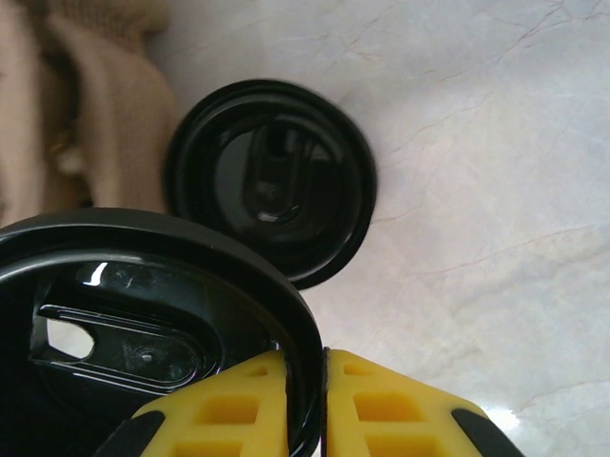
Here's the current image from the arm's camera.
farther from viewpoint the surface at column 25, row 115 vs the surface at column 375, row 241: The surface at column 375, row 241
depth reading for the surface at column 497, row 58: 18.0 cm
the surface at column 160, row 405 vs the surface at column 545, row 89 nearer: The surface at column 160, row 405
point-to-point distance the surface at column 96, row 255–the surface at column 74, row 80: 10.7 cm
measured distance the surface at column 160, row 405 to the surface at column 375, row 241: 15.4 cm
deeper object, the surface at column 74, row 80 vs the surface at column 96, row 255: The surface at column 74, row 80
